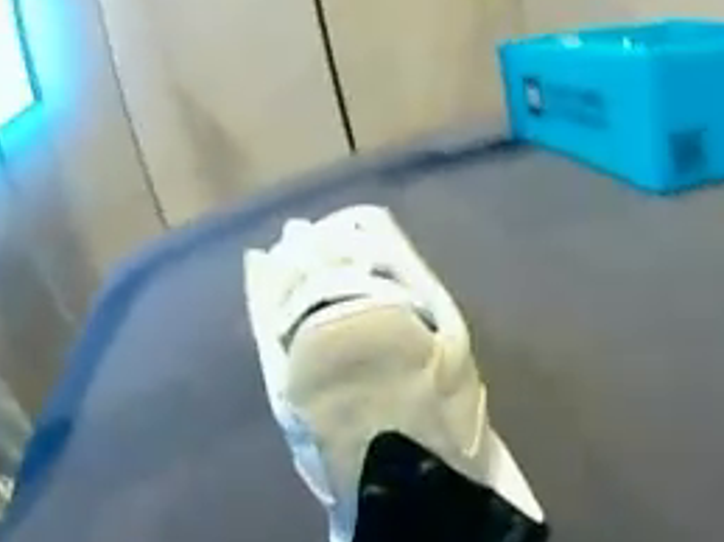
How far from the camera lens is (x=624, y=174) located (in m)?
0.543

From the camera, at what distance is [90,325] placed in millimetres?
717

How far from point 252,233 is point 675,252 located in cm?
53.6

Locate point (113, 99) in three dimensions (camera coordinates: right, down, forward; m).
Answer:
(-0.911, -0.626, 1.895)

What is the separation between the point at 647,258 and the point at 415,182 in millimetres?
383

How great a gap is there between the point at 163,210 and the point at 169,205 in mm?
35

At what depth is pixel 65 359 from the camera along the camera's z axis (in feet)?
2.179

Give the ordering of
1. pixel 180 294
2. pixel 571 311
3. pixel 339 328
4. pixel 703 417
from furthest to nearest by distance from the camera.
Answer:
1. pixel 180 294
2. pixel 571 311
3. pixel 703 417
4. pixel 339 328

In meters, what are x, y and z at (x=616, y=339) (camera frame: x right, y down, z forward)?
(0.149, 0.039, 0.322)

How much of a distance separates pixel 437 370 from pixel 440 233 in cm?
37.7

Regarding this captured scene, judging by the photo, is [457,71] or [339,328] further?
[457,71]

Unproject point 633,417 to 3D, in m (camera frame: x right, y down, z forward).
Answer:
(0.133, 0.071, 0.260)

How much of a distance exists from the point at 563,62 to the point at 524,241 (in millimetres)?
251

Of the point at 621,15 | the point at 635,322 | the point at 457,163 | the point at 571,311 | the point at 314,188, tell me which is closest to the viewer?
the point at 635,322

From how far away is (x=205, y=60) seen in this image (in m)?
1.787

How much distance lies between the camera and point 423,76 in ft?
5.945

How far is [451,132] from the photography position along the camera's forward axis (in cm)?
96.4

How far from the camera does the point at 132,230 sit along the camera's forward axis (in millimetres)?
2059

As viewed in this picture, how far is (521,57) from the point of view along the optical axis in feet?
2.325

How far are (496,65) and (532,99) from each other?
1.295 m

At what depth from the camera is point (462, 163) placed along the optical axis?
0.762 metres

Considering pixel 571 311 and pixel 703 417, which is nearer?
pixel 703 417

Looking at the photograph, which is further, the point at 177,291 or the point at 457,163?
the point at 457,163
